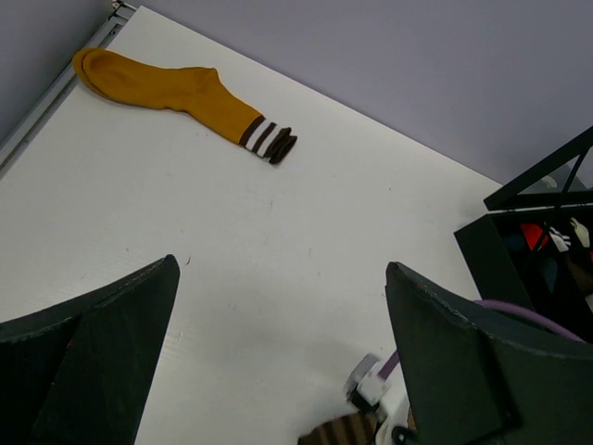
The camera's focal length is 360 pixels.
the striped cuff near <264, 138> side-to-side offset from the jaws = 4.6 cm to the left
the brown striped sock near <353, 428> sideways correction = 7.3 cm to the right
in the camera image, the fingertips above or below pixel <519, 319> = above
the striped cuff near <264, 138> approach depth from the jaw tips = 37.4 cm
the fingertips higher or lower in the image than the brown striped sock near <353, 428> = higher
